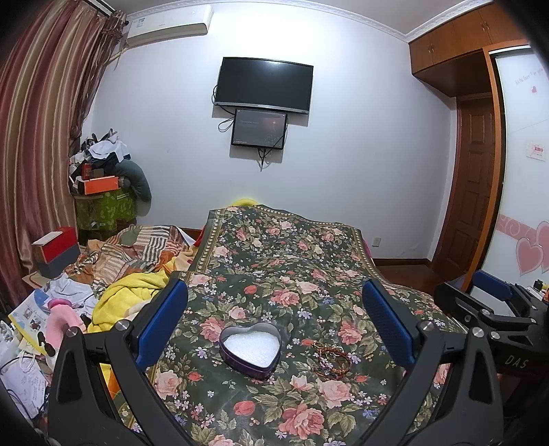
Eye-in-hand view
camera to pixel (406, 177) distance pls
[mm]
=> 1737 mm
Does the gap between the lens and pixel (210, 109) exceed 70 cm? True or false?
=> true
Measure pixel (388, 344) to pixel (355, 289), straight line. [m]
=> 0.464 m
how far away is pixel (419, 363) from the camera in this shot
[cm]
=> 4.6 cm
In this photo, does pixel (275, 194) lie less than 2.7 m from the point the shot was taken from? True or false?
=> true
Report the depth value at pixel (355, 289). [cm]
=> 49.9 cm
